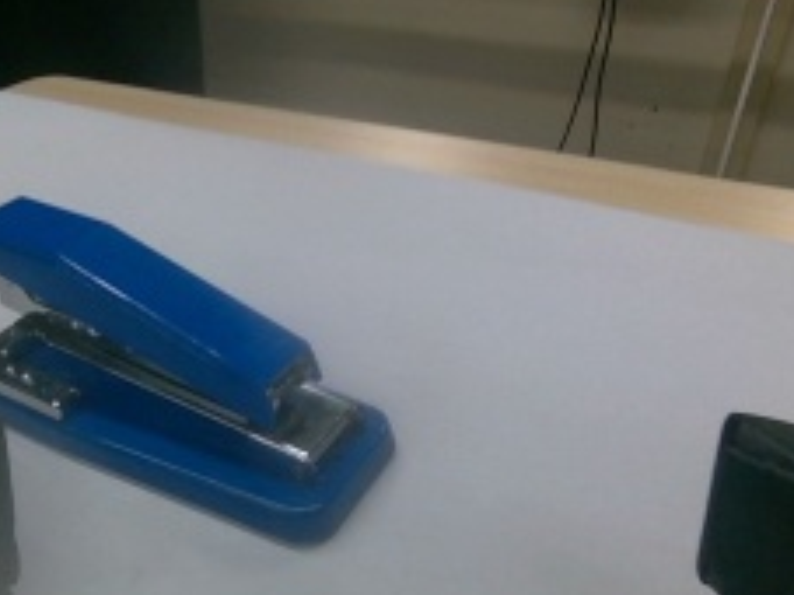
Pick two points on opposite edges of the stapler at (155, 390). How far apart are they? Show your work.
Real size: about 5.7 cm
Edges: (118, 469), (205, 286)
Size in pixels = sqrt((205 - 118)^2 + (469 - 286)^2) = 203 px
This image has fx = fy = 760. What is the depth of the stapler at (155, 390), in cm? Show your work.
Distance = focal length * real size / size in pixels = 760 * 5.7 / 203 = 21.3 cm
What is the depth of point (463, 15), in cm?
132.4
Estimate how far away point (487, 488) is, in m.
0.204
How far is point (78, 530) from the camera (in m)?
0.202
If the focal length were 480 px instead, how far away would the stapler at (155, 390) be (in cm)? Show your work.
Distance = focal length * real size / size in pixels = 480 * 5.7 / 203 = 13.5 cm
